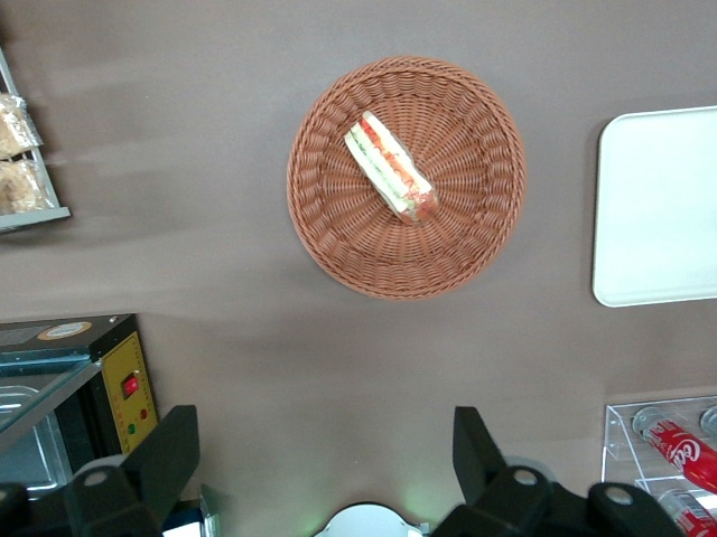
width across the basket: 0.292 m
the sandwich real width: 0.049 m
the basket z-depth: 0.586 m
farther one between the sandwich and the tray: the tray
